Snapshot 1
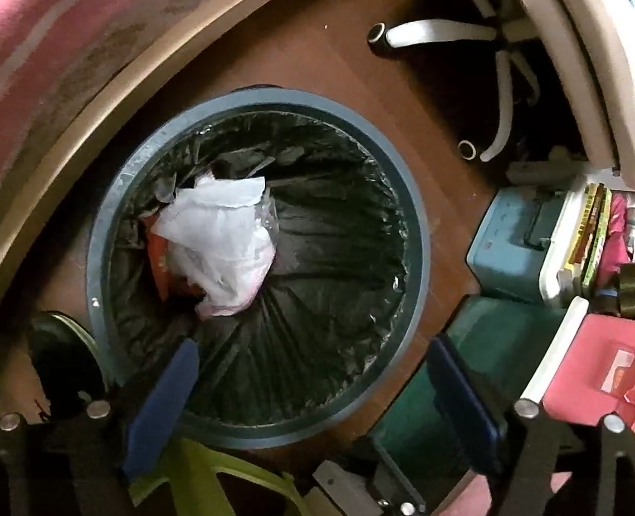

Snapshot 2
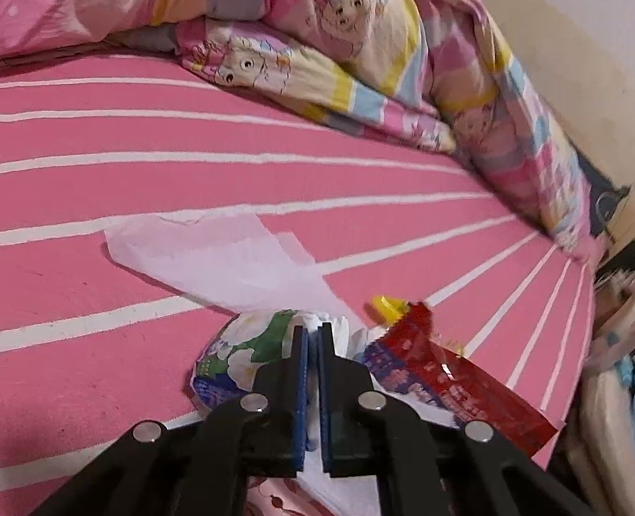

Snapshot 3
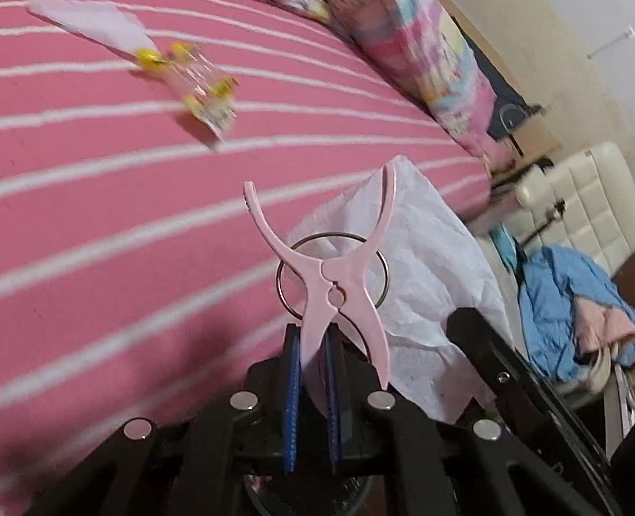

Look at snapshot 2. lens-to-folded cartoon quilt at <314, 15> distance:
34.1 centimeters
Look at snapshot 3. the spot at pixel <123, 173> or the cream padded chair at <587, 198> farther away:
the cream padded chair at <587, 198>
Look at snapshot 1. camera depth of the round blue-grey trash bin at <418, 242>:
29.9 centimeters
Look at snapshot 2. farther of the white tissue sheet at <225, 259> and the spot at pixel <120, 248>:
the white tissue sheet at <225, 259>
